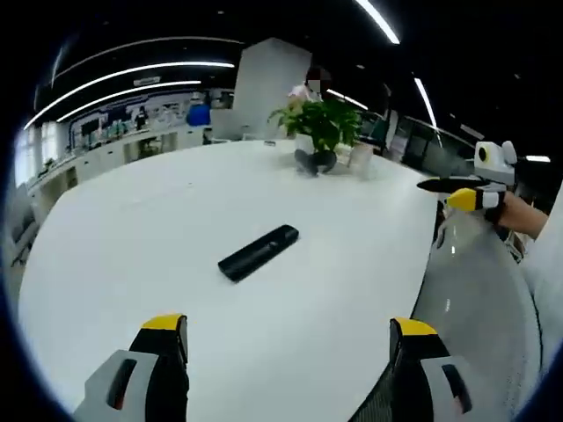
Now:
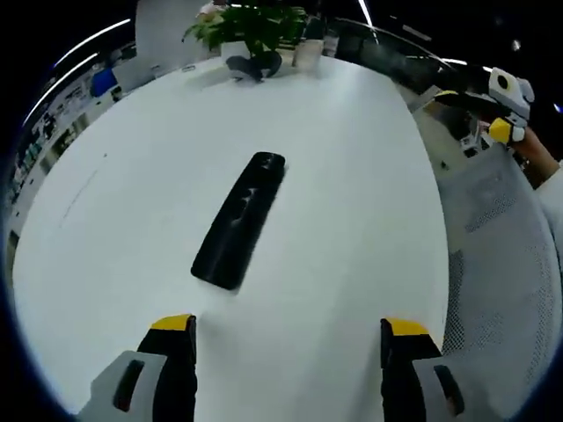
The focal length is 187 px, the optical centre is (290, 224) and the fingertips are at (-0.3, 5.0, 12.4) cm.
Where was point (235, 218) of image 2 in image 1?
[256, 250]
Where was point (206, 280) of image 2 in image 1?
[224, 273]
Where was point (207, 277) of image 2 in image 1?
[226, 271]
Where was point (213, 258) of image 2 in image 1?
[236, 263]
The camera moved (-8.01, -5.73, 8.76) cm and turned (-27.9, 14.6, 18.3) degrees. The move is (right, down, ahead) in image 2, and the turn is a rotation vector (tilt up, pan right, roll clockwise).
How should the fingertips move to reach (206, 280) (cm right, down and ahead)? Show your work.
Same point in image 1: (224, 273)
Lens distortion: small
Corrected for the turn = (224, 273) rotated by (27.9, -14.6, -18.3) degrees = (174, 210)
Parallax in y = 210 - 280 = -70 px
Pixels from centre = 210 - 224 = -14 px
Depth = (focal length * move down - pixels from centre * move ahead) / parallax = (187 * (-5.73) - (-14) * 8.76) / (-70) = (-1071.51 - (-122.64)) / (-70) = -948.87 / (-70) = 13.6 cm
Right of the camera: about -7.0 cm
Down from the camera: about 4.6 cm
From the fingertips = (right, down, depth) - fingertips = (-7.0, 4.6, 13.6) - (-0.3, 5.0, 12.4) = (-6.7, -0.4, 1.2) cm
Is that point where the fingertips would close? no
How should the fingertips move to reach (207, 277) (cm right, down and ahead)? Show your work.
Same point in image 1: (226, 271)
Lens distortion: small
Corrected for the turn = (226, 271) rotated by (27.9, -14.6, -18.3) degrees = (175, 207)
Parallax in y = 207 - 277 = -70 px
Pixels from centre = 207 - 224 = -17 px
Depth = (focal length * move down - pixels from centre * move ahead) / parallax = (187 * (-5.73) - (-17) * 8.76) / (-70) = (-1071.51 - (-148.92)) / (-70) = -922.59 / (-70) = 13.2 cm
Right of the camera: about -6.6 cm
Down from the camera: about 4.2 cm
From the fingertips = (right, down, depth) - fingertips = (-6.6, 4.2, 13.2) - (-0.3, 5.0, 12.4) = (-6.3, -0.8, 0.8) cm
Is that point where the fingertips would close? no
